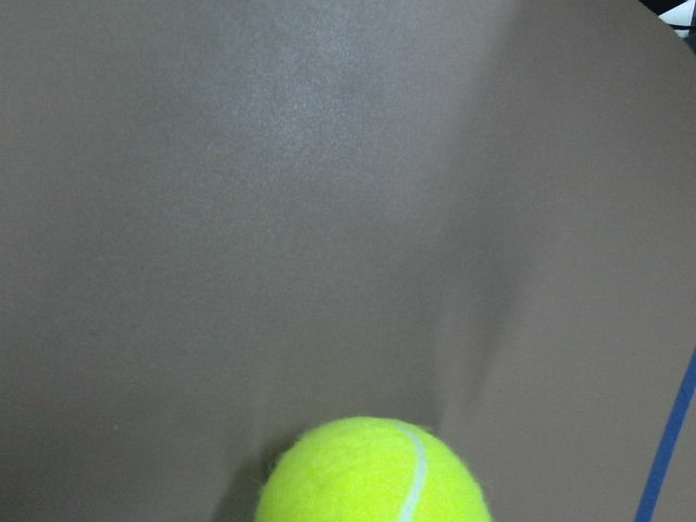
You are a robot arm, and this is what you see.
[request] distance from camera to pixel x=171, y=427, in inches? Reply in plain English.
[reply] 6.4 inches.
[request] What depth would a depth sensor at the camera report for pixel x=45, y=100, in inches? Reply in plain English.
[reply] That's 6.0 inches.
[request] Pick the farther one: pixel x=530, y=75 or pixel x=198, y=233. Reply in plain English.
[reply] Pixel x=530, y=75 is deeper.
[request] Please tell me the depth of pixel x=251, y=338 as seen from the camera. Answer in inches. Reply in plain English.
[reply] About 6.8 inches.
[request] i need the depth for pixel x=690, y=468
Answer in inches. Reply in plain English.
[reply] About 9.8 inches.
